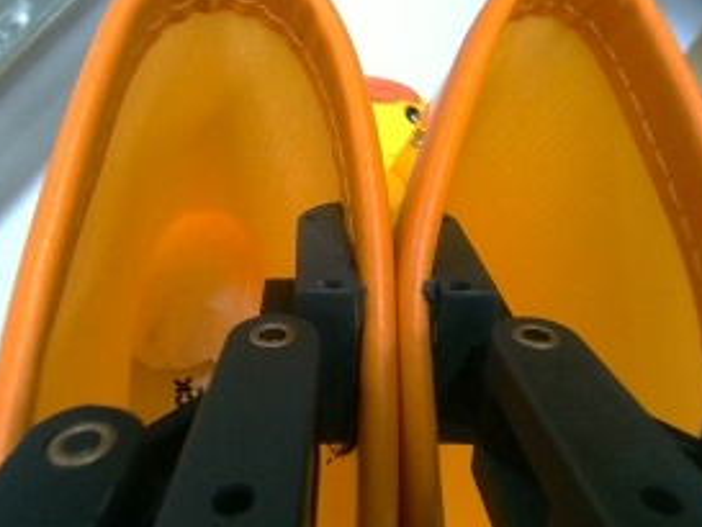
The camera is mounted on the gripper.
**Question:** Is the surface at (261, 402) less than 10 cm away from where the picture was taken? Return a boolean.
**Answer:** true

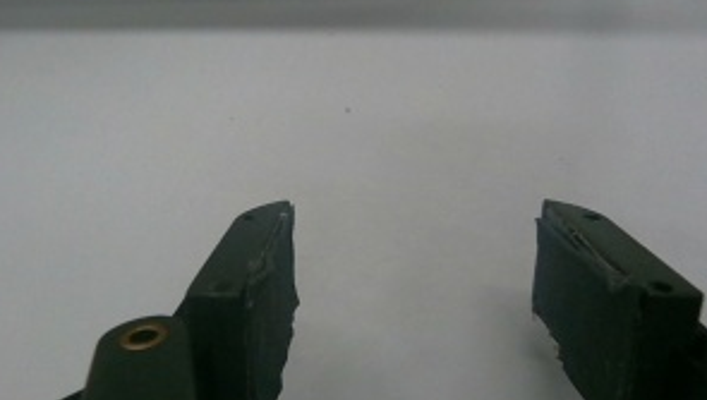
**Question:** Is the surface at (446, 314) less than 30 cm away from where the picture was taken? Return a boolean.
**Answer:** true

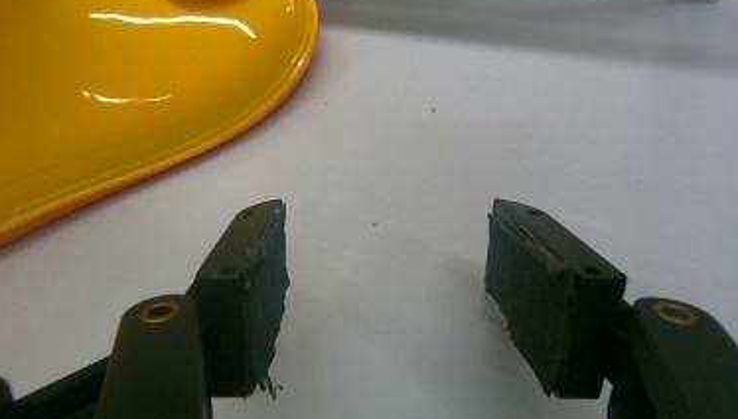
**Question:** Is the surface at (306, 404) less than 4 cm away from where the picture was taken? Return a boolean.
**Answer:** false

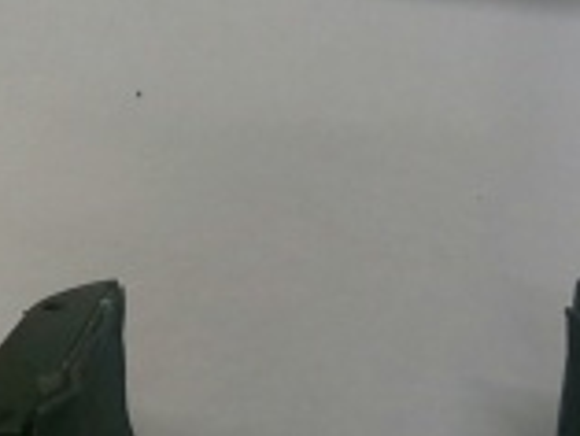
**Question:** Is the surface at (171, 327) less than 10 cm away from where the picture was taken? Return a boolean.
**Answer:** false

